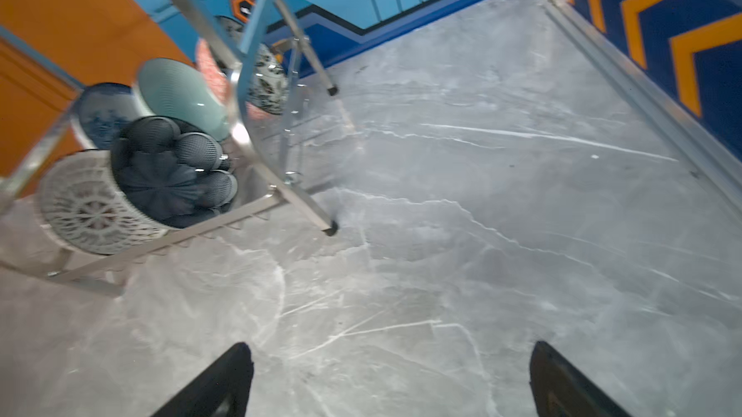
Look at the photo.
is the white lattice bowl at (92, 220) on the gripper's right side No.
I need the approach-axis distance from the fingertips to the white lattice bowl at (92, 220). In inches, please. 6.9 in.
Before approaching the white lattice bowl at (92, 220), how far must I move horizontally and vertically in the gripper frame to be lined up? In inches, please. Left 11.9 in / down 2.2 in.
